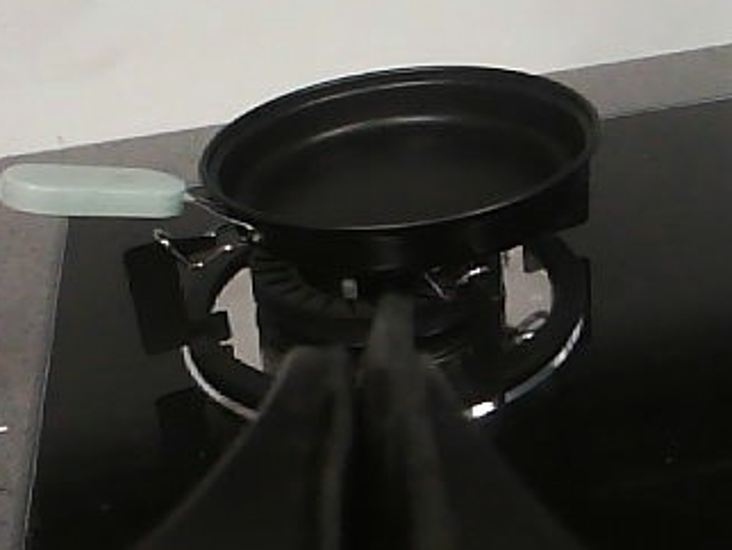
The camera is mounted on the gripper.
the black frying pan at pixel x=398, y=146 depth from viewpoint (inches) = 20.3
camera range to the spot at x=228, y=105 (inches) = 28.7
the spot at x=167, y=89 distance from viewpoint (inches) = 28.2
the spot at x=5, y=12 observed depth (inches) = 26.4
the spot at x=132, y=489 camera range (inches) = 16.6
